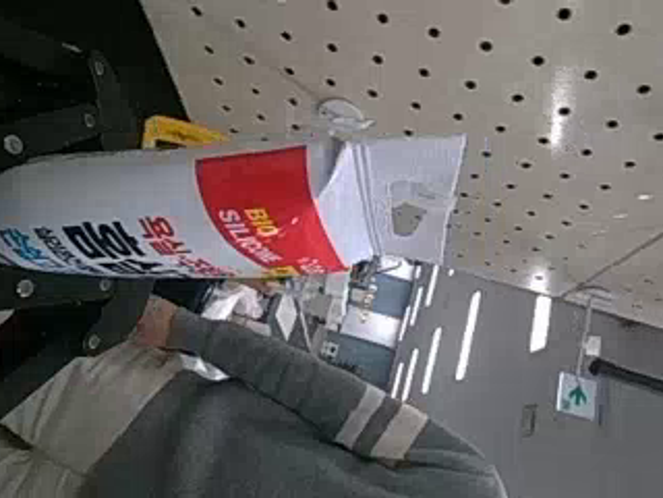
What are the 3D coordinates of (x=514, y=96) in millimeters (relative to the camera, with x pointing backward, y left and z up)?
(-262, -110, 91)

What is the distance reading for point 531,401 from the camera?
3.22 metres

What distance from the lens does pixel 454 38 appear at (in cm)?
23.9

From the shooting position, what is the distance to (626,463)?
2316 millimetres

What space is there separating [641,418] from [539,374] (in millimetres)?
948

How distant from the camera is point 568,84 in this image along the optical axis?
0.24 m

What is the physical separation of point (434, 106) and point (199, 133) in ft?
0.52

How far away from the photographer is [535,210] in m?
0.36

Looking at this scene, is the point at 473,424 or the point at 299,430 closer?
the point at 299,430

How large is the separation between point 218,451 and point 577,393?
2.73 m

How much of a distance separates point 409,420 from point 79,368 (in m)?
0.52

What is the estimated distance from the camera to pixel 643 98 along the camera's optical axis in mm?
232

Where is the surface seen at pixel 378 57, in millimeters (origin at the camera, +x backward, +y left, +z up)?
(-272, -29, 117)

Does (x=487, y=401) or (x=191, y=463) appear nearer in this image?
(x=191, y=463)

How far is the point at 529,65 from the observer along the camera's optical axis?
0.24 meters

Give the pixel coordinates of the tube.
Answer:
[191,212]

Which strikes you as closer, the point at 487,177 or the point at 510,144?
the point at 510,144

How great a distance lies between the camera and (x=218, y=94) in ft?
1.15
